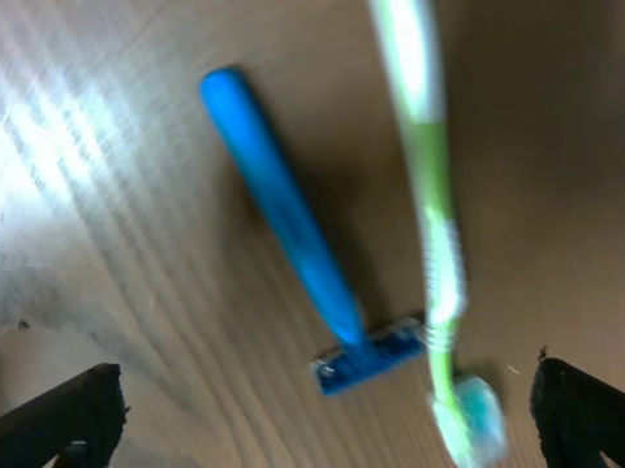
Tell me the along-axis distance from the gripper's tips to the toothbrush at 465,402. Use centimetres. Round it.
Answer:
5 cm.
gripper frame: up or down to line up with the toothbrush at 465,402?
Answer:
Down.
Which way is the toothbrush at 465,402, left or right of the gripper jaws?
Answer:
Right.
